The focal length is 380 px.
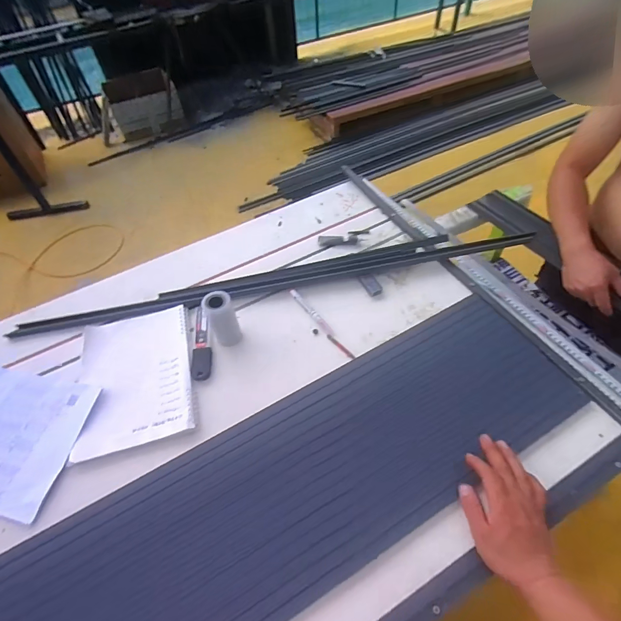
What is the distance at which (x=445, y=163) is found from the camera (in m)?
2.087

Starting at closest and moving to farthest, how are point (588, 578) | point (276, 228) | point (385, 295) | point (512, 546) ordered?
point (512, 546)
point (385, 295)
point (276, 228)
point (588, 578)

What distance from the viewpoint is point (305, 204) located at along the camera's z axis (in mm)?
946

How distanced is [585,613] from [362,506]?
0.846 ft

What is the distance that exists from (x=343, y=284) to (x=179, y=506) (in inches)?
18.87

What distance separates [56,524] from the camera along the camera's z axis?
20.51 inches

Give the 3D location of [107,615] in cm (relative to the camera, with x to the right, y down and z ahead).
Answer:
(-24.9, 37.4, 46.6)

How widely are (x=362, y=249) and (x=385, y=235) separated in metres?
0.071

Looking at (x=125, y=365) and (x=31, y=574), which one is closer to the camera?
(x=31, y=574)

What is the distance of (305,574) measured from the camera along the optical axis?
0.497m

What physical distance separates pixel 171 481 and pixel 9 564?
212 mm

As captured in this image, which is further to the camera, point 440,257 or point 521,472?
point 440,257

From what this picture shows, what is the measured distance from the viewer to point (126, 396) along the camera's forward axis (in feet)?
2.138

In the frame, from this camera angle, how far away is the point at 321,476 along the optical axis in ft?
1.837

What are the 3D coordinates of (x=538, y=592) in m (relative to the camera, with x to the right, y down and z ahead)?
(0.246, 0.304, 0.409)

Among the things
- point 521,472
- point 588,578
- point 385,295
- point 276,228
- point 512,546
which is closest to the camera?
point 512,546

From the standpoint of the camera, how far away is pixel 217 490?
0.552m

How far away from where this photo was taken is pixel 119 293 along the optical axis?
2.597ft

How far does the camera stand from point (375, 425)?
1.970 feet

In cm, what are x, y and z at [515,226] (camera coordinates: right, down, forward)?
(48.2, -19.7, 89.4)

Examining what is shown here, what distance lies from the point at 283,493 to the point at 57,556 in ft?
0.989

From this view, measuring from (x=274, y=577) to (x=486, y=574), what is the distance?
0.264 m

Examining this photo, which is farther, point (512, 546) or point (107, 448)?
point (107, 448)
